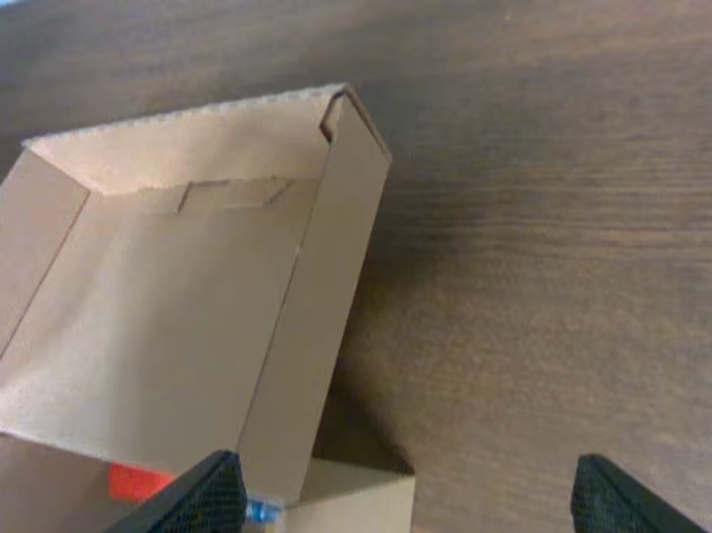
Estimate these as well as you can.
**How far should you strafe to line up with the box at (x=122, y=340)? Use m. A rough figure will do. Number only. Positive means right.**
-0.13

**How far must the jaws travel forward to reach the level of the box at (x=122, y=340)? Use m. A rough figure will do. Number only.**
0.12

